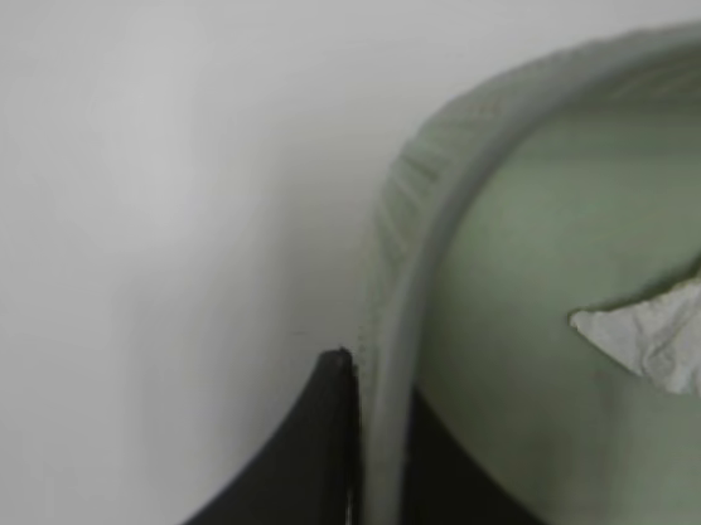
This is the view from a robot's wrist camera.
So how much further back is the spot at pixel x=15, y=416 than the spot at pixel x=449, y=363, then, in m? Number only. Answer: 0.030
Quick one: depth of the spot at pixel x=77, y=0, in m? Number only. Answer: 0.188
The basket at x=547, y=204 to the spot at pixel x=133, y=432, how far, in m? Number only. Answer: 0.156
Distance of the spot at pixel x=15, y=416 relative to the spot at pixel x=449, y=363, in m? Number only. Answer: 0.144
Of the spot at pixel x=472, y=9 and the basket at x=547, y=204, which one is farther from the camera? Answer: spot at pixel x=472, y=9
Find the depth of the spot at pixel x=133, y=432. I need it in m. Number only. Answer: 0.218
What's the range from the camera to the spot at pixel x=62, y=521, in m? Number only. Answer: 0.218
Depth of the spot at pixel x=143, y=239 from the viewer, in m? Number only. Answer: 0.207
